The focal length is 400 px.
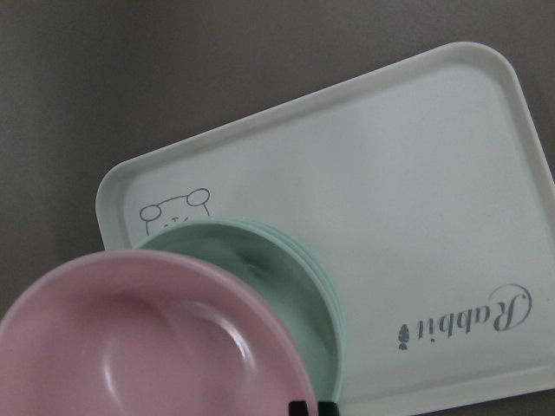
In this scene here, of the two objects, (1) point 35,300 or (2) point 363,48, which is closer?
(1) point 35,300

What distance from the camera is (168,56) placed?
1.025 feet

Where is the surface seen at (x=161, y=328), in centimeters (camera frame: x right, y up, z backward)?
(-5.5, -5.8, -18.9)

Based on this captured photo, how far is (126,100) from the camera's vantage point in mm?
320

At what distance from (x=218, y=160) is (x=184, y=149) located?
0.093 ft

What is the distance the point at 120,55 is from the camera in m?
0.322

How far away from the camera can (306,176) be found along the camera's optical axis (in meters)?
0.284

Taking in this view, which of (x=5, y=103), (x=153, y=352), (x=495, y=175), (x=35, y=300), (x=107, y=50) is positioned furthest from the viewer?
(x=5, y=103)

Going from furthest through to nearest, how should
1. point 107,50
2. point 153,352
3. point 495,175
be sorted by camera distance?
point 107,50 → point 495,175 → point 153,352

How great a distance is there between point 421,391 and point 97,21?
0.371 meters

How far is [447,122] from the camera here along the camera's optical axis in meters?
0.265

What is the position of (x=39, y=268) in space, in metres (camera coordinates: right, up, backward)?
(-0.201, -0.052, -0.337)

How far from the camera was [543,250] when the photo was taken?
0.250 m

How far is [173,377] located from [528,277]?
0.219 m

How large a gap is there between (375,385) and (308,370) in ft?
0.150

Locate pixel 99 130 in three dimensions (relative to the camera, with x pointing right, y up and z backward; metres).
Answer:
(-0.145, 0.062, -0.325)

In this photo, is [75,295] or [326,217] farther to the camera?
[326,217]

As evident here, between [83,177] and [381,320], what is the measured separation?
25.7cm

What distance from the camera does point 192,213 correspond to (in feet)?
0.993

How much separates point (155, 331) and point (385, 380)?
0.163 m

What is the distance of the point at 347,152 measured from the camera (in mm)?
279

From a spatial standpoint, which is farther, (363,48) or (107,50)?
(107,50)

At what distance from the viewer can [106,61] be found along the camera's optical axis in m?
0.325
